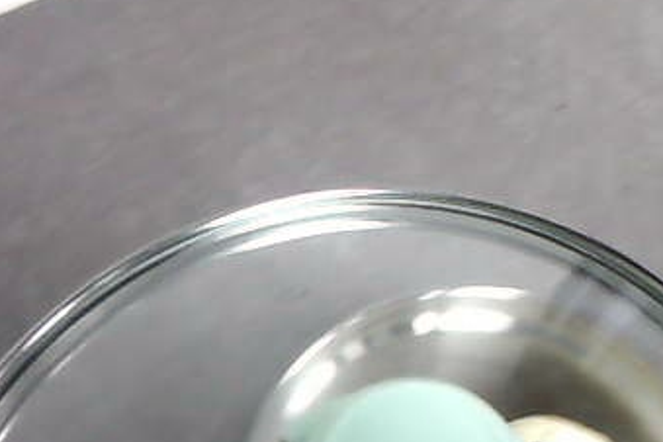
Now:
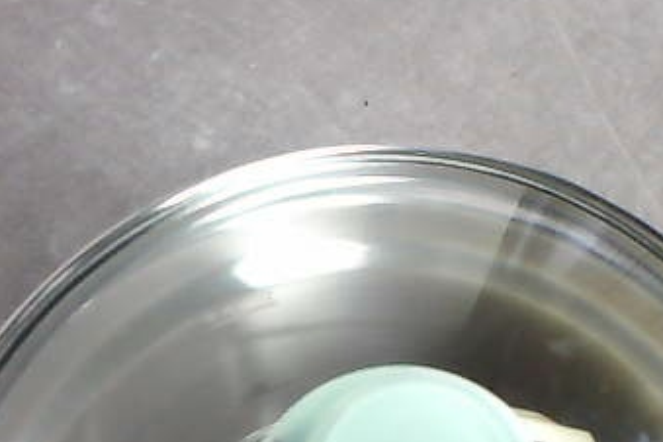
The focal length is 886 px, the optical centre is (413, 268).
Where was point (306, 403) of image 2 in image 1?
moved
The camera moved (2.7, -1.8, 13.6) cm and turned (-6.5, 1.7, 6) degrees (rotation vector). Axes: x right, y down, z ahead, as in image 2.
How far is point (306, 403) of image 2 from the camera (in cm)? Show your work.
Same point in image 1: it moved, so can't triangulate
Depth ≈ 13.1 cm
